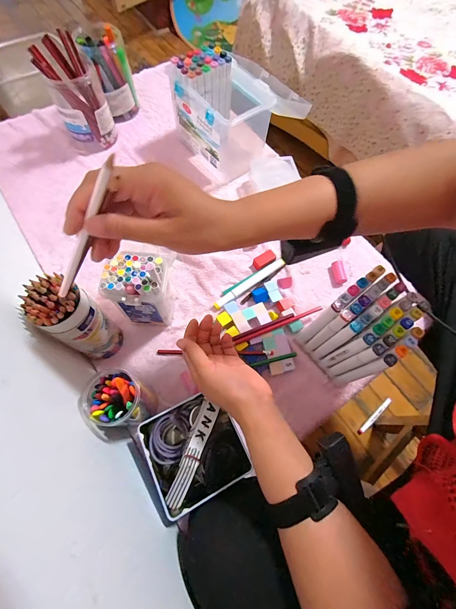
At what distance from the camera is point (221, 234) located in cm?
24.5

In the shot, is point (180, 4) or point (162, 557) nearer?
point (162, 557)

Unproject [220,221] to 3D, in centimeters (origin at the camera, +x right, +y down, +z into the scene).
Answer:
(-0.7, -7.0, 23.8)

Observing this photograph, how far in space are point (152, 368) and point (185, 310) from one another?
0.11m

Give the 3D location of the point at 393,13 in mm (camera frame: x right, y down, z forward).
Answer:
(602, -1059, 1026)

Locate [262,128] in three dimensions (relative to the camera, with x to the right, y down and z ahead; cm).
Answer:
(10.2, -52.7, 84.4)

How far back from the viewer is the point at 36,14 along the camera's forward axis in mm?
1522

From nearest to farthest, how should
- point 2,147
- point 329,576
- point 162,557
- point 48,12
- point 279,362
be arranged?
point 329,576 < point 162,557 < point 279,362 < point 2,147 < point 48,12

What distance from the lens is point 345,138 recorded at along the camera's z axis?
39.91 inches

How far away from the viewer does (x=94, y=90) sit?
575 millimetres

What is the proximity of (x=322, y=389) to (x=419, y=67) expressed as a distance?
1089 millimetres

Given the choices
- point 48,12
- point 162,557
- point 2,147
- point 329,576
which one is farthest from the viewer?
point 48,12

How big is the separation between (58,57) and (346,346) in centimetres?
71.6

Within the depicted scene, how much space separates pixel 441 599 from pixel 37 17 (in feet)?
8.28

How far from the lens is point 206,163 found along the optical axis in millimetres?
604

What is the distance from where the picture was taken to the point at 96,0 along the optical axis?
1645mm

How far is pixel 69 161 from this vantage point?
602mm

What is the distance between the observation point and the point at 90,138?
1.963 ft

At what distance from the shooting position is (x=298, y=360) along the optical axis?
18.15 inches

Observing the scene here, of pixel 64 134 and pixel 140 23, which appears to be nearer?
pixel 64 134

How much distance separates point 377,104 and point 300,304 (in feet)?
2.57

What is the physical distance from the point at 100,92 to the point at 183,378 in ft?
2.00

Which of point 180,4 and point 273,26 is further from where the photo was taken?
point 180,4
